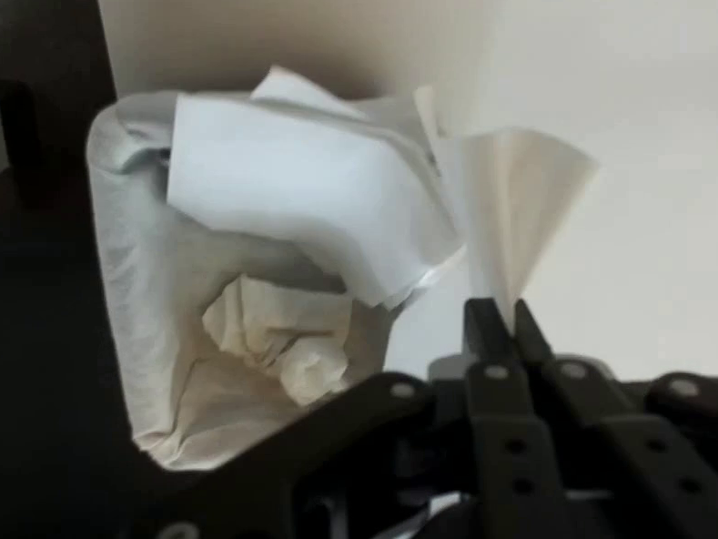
Question: For the spot at pixel (472, 34) and the white sheet near (307, 168), which is farther from the camera?
Answer: The spot at pixel (472, 34)

Question: From where the camera stands, is the spot at pixel (83, 226) or the cloth near (517, 192) closer?
Answer: The cloth near (517, 192)

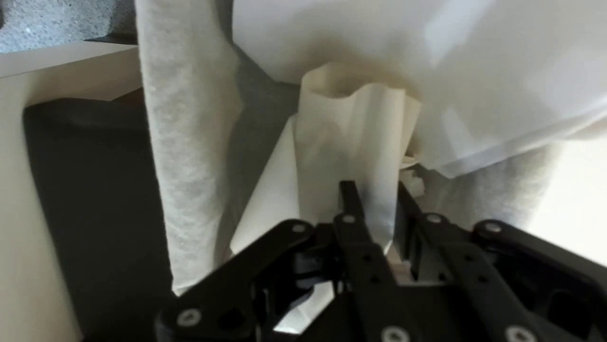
Question: For the spot at pixel (53, 115) and the cloth near (342, 137), which is farther from the camera?
Answer: The spot at pixel (53, 115)

Question: From where the camera stands, is the spot at pixel (218, 115) or the spot at pixel (453, 264) closer?
Answer: The spot at pixel (453, 264)

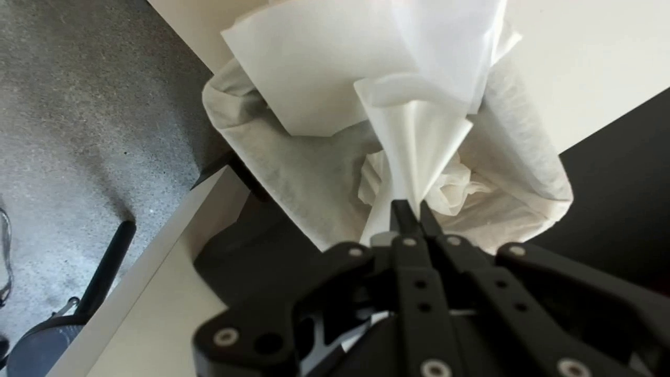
Question: For the spot at pixel (333, 152) and the thin white cloth near (416, 136), which is farther from the camera?
Answer: The spot at pixel (333, 152)

Question: From where the camera stands, is the spot at pixel (347, 108) or the spot at pixel (22, 186) closer?
Answer: The spot at pixel (347, 108)

